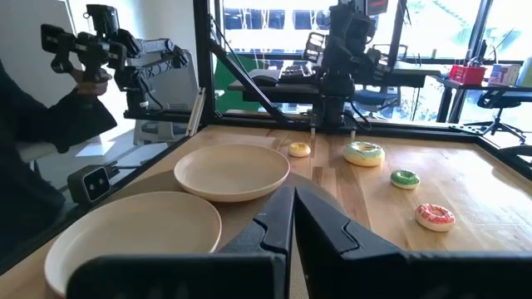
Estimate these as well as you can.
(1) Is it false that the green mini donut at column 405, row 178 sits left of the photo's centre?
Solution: yes
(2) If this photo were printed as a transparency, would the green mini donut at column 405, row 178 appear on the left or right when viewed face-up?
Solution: right
